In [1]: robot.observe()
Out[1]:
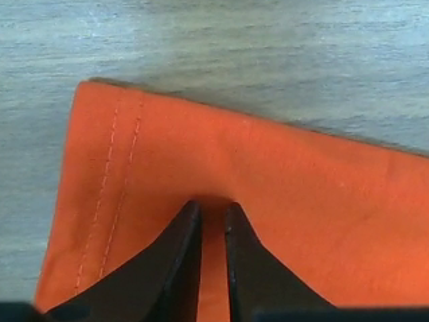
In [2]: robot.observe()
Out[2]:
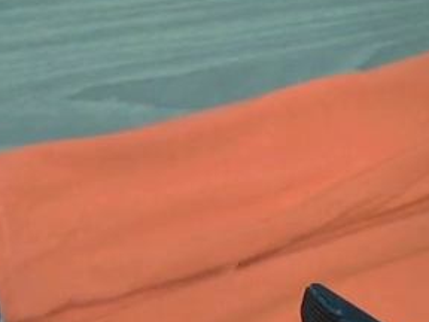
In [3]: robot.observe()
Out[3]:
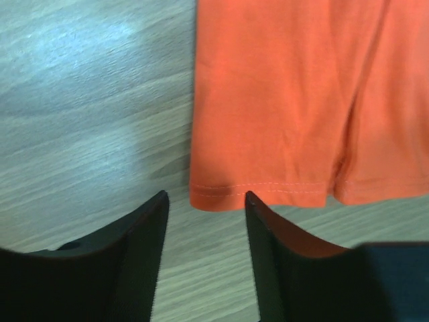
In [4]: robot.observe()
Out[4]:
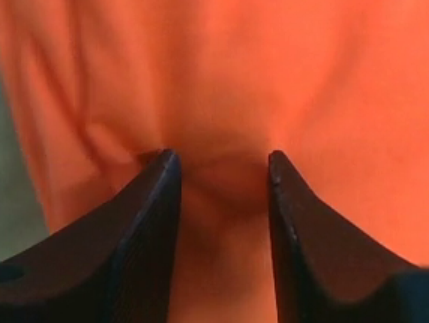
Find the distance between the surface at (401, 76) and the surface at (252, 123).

0.053 meters.

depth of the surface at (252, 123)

0.154 meters.

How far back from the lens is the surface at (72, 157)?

0.136 meters.

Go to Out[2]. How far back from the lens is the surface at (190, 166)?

0.339 meters.

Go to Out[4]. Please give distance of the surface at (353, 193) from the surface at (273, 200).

0.069 meters.

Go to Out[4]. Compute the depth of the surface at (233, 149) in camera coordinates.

0.155 meters.

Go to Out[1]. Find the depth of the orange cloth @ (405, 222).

0.154 meters.

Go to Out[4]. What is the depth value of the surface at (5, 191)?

0.148 meters.

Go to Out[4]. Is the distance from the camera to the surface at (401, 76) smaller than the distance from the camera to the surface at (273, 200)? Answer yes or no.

No.

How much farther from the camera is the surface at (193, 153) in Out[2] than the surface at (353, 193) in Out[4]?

0.164 meters.

